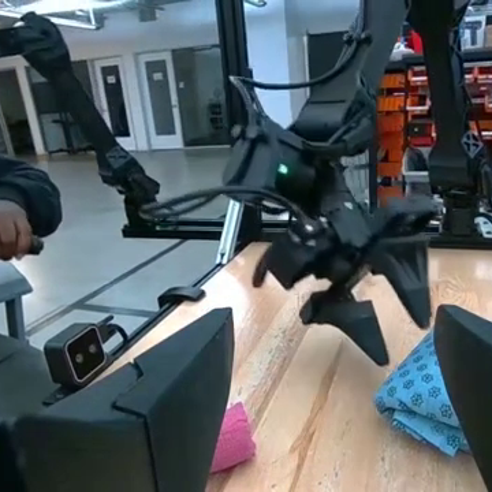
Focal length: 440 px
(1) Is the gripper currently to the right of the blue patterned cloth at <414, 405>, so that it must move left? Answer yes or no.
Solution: no
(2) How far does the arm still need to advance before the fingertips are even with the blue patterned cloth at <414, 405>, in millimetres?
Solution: approximately 163 millimetres
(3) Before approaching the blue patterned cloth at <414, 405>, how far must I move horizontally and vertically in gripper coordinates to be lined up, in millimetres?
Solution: 79 millimetres to the right; 163 millimetres down
